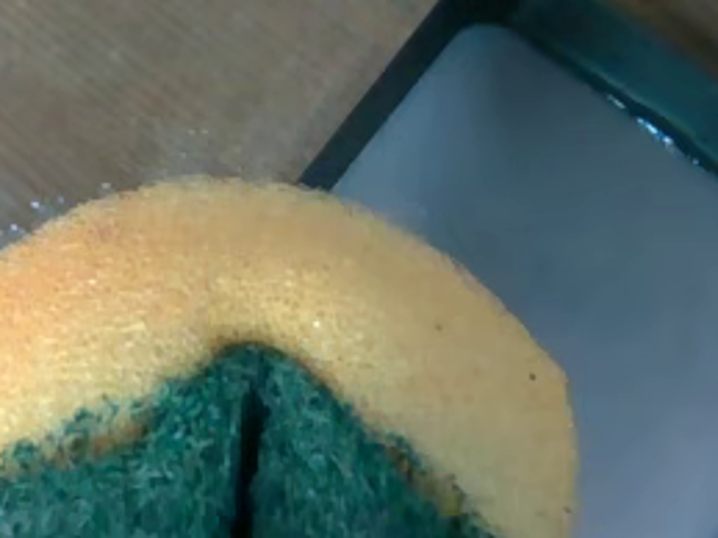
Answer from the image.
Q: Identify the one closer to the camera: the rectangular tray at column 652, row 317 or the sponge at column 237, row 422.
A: The sponge.
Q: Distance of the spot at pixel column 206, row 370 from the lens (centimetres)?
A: 7.5 cm.
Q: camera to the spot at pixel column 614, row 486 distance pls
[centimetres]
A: 31.6 cm.
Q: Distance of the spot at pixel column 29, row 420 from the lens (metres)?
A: 0.073 m.
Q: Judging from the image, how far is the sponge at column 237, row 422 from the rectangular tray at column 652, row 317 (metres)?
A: 0.269 m.
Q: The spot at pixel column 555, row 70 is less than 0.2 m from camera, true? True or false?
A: False.
